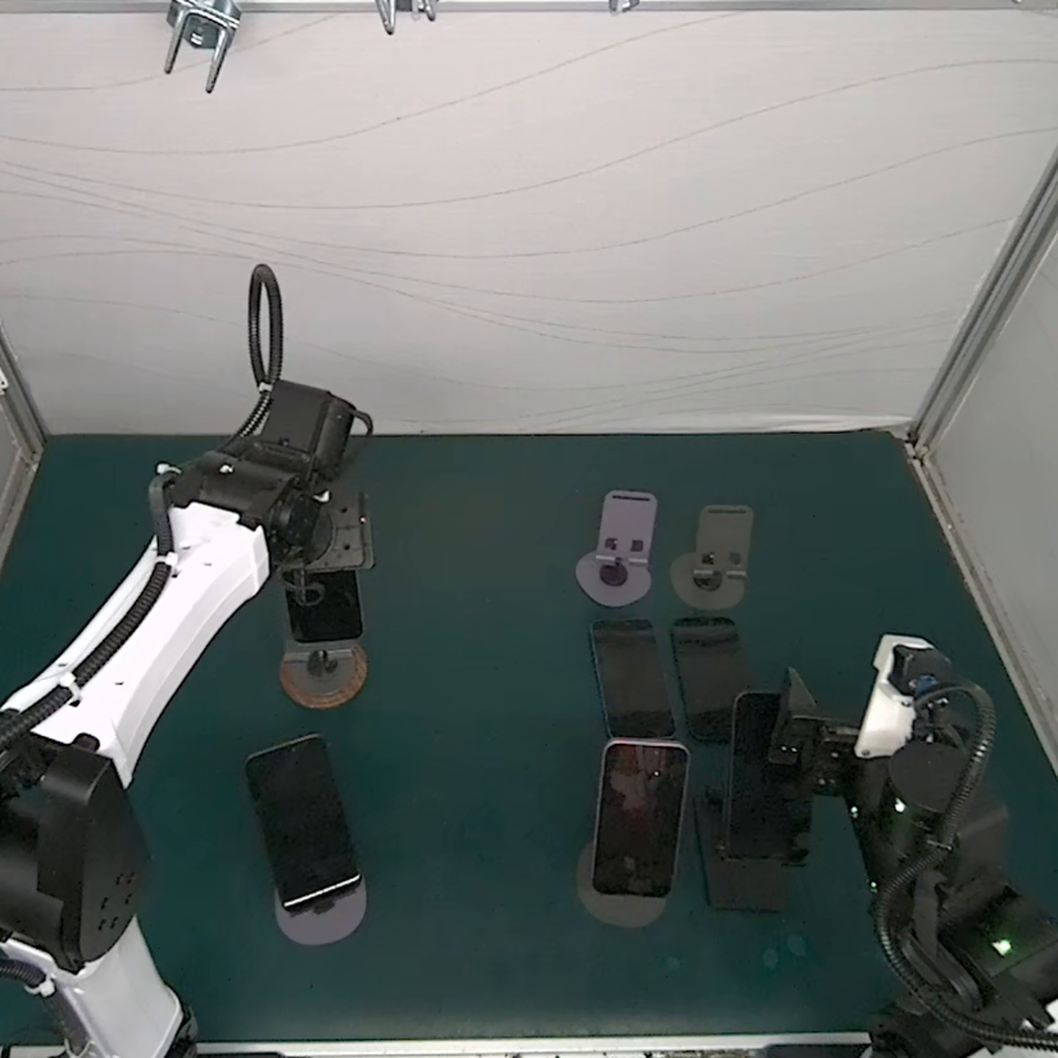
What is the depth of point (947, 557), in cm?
112.7
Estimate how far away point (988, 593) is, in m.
1.153
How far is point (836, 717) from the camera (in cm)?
71.5
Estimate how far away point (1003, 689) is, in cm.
101.4
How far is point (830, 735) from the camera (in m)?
0.706
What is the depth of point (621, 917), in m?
0.854
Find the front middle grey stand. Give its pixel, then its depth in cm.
(631, 912), 85.2 cm
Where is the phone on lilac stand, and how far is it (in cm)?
(636, 693), 99.3 cm
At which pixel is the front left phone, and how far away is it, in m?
(313, 850), 0.798 m
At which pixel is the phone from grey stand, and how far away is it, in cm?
(702, 645), 103.7 cm
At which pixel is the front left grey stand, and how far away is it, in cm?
(328, 922), 84.9 cm
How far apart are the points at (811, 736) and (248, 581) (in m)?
0.444
